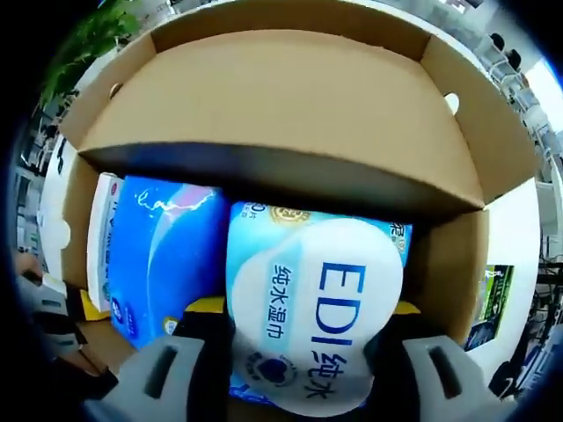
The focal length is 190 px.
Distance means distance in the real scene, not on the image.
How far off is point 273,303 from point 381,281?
0.146 feet

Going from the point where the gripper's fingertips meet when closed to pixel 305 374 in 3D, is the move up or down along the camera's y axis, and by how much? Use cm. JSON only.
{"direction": "down", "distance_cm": 2.1}

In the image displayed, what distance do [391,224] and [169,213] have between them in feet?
0.37

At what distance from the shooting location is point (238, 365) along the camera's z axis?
0.07m

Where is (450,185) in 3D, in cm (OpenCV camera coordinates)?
(5.9, -1.1, 5.1)

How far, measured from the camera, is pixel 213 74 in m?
0.07

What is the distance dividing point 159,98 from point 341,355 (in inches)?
6.23

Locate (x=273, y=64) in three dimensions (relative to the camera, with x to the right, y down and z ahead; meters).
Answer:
(-0.011, -0.077, 0.071)

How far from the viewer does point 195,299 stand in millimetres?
87

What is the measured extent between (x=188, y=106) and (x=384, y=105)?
8.5cm

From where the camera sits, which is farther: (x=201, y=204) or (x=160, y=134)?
(x=201, y=204)

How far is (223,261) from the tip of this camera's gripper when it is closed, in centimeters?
6.6

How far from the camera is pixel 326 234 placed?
7.1cm

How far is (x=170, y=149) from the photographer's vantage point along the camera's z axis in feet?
0.21

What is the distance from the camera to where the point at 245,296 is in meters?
0.07

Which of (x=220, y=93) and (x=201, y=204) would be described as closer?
(x=220, y=93)

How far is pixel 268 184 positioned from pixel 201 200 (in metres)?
0.04

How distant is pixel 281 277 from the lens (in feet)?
0.23

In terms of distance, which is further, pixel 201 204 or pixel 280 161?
pixel 201 204

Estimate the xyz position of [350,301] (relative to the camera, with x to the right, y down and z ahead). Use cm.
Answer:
(2.2, 3.4, 6.5)

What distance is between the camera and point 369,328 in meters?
0.06

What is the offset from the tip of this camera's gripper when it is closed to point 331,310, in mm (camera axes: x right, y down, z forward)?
(3, -17, -62)

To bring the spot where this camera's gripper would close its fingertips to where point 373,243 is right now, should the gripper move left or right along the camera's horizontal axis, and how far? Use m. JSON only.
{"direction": "right", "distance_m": 0.019}

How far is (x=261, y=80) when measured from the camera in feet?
0.22

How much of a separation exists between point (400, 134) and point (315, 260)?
0.06m
